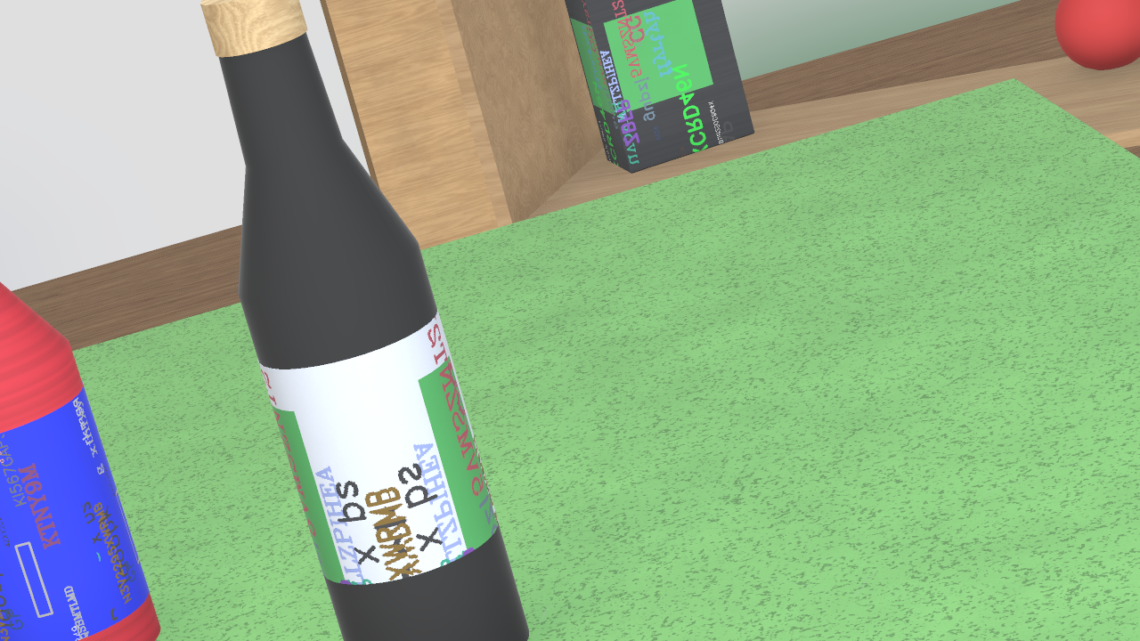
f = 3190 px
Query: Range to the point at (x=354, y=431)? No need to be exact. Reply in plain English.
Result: Close to 1.01 m.
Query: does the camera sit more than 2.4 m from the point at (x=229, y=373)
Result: No
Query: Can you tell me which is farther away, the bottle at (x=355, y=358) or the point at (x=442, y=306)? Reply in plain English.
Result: The point at (x=442, y=306), it's more distant.
